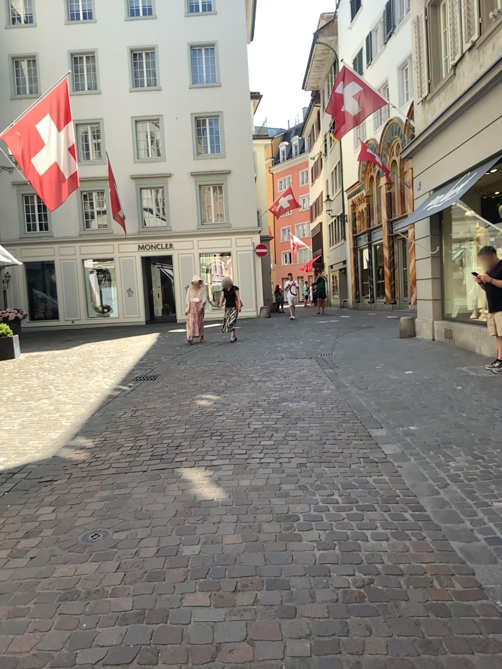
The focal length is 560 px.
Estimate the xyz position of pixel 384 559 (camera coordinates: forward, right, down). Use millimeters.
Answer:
(2615, 620, 1063)

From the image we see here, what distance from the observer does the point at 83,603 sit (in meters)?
2.35

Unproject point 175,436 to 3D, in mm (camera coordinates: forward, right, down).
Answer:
(4863, -670, 906)

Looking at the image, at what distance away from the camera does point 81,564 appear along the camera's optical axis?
2691 millimetres

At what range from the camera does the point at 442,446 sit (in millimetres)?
4281

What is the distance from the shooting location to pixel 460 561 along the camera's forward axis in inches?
102

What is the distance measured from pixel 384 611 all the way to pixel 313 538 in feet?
2.16

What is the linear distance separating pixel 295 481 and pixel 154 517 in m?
0.98

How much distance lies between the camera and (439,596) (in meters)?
2.32

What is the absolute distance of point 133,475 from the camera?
12.9ft

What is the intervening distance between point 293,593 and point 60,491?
2010 mm

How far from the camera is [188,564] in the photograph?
8.56 ft

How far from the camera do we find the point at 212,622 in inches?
85.0

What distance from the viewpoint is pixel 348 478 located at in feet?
12.2

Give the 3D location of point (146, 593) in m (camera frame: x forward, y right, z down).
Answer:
(2.39, -0.45, 1.12)
